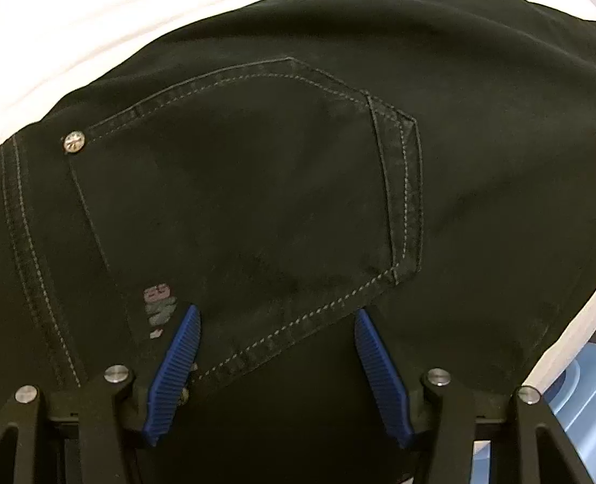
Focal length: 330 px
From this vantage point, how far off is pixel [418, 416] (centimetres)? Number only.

7.0

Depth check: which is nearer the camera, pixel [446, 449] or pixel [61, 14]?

pixel [446, 449]

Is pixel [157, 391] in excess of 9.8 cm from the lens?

nope

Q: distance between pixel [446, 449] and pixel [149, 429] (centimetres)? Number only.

6.7

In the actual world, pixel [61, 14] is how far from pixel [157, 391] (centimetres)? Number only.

33.2

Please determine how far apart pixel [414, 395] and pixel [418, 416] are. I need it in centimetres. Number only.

0.7

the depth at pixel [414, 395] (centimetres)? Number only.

7.6

